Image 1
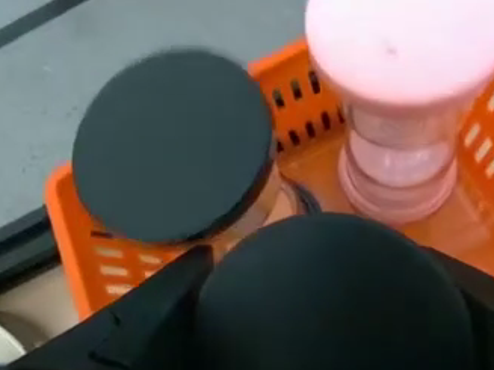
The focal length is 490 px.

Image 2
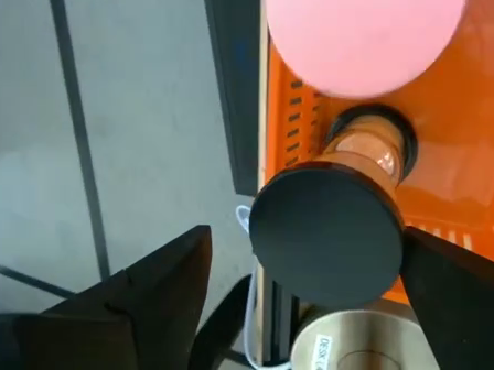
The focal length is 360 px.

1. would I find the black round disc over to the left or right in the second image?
right
